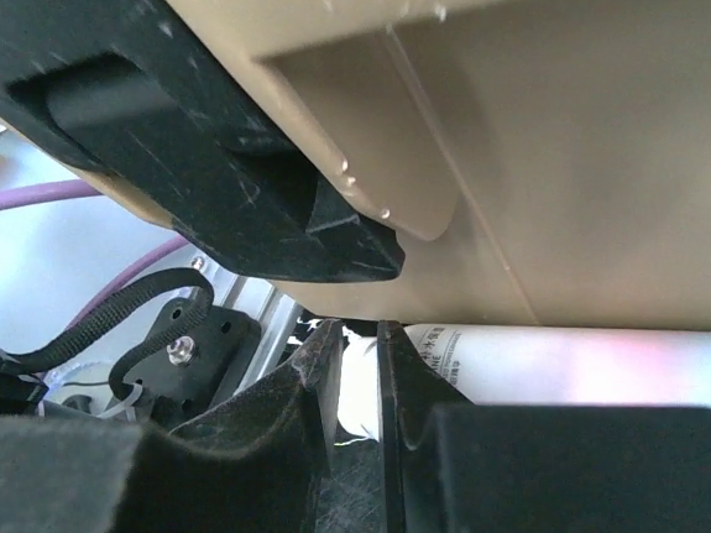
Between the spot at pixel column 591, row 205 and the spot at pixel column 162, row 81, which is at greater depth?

The spot at pixel column 591, row 205 is the more distant one.

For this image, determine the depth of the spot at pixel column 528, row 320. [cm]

About 16.5 centimetres from the camera.

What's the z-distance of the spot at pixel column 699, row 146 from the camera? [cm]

Looks like 8.3 centimetres.

